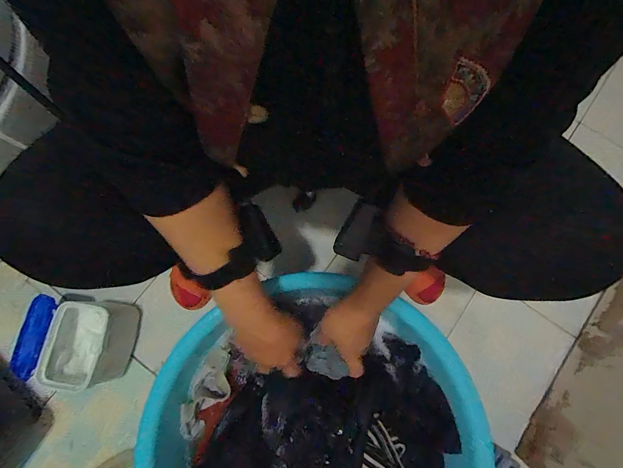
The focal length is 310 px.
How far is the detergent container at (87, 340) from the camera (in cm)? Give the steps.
Edges: (43, 345), (135, 345)
Actual size ≈ 18.2 cm
Size in pixels = 135 - 43 = 92 px
Depth = focal length * actual size / size in pixels = 310 * 18.2 / 92 = 61.3 cm
